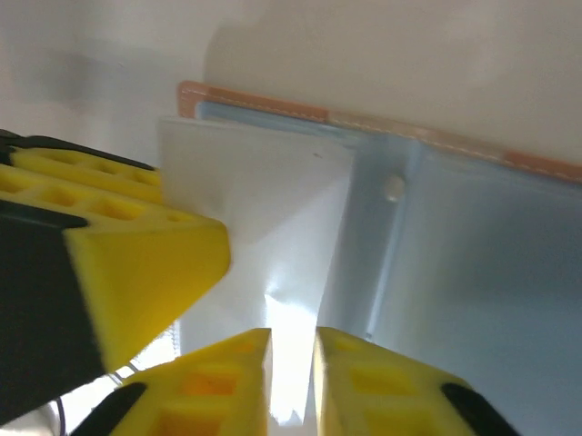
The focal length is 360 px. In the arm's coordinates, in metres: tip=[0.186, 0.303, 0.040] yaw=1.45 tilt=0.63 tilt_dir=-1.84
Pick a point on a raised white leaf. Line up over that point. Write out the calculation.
Raised white leaf: at (273, 209)
Going straight down, the gripper lands at: (334, 307)
Gap right in the picture ≈ -0.015 m
Gap up in the picture ≈ 0.031 m
Picture right, in the arm's axes = (cos(yaw), sin(yaw)) = (cos(1.45), sin(1.45)) = (0.121, 0.993)
Picture up, in the arm's axes = (-sin(yaw), cos(yaw)) = (-0.993, 0.121)
Move = gap right * picture right + gap up * picture up = -0.015 * (0.121, 0.993) + 0.031 * (-0.993, 0.121) = (-0.033, -0.011) m
Goal = tip + move = (0.186, 0.303) + (-0.033, -0.011) = (0.153, 0.292) m
Length of the move = sqrt((-0.033)^2 + (-0.011)^2) = 0.035 m
Already lined up (within 0.02 m)? 0.035 >= 0.02, so no
